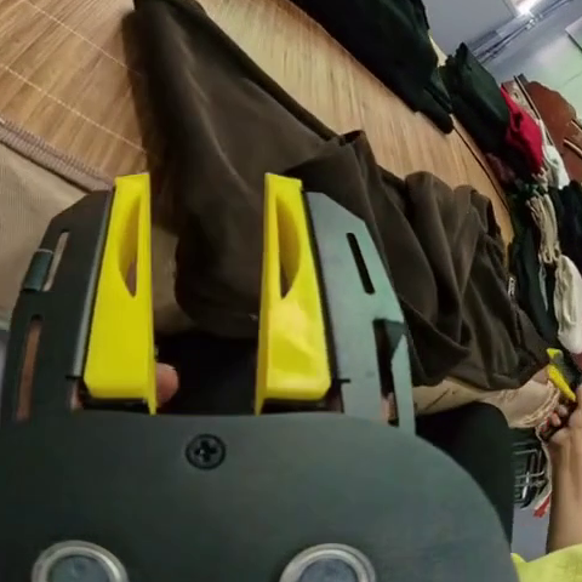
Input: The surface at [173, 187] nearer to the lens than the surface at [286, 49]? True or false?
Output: True
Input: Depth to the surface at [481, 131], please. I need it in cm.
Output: 124.1
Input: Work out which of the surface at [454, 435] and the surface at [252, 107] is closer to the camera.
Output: surface at [252, 107]
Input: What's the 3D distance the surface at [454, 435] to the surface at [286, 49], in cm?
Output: 77.1
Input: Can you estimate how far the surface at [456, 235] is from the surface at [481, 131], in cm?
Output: 101.3
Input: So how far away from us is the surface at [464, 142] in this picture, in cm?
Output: 111.6
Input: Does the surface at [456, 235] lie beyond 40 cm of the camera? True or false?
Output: True
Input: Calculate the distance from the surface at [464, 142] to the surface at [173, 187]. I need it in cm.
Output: 122.5
